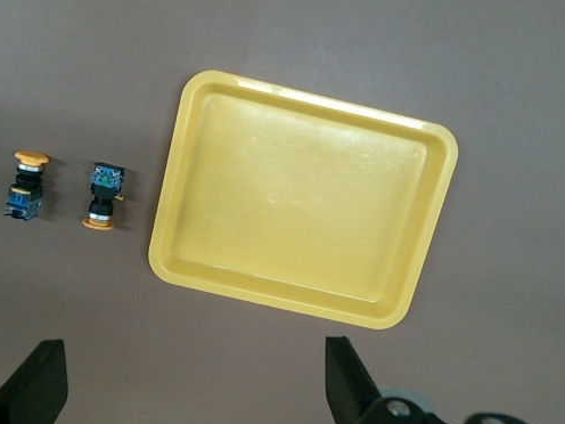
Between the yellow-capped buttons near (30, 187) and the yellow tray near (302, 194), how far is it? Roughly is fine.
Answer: 33 cm.
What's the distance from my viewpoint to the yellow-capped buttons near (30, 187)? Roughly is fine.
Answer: 53 cm.
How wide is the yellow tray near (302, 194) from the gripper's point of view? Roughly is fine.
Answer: 33 cm.
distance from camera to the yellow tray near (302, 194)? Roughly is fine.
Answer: 55 cm.
